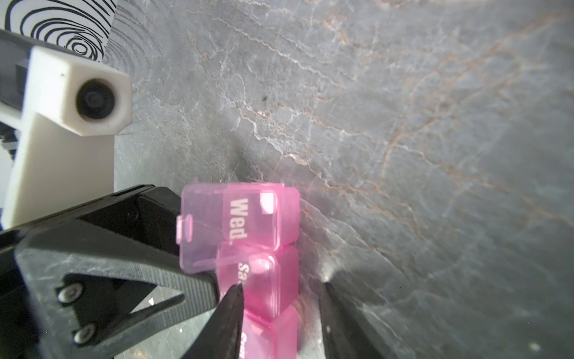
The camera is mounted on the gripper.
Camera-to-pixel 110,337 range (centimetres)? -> 9.2 cm
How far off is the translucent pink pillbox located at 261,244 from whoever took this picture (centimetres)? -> 9.1 cm
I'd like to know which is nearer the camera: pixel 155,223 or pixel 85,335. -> Pixel 85,335
